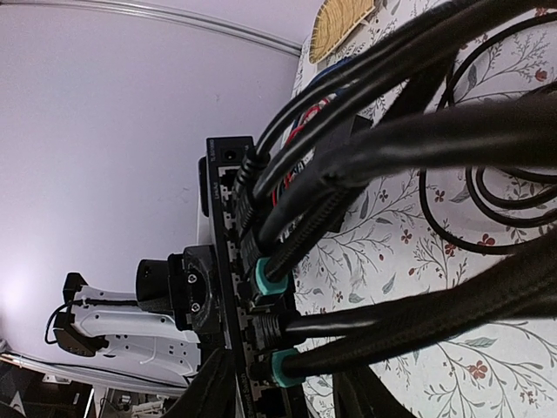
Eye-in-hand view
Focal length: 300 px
In which direction and by how much should the end effector translate sideways to align with the teal-booted plug at [281, 379]? Use millimeters. -> Left: 1 millimetre.
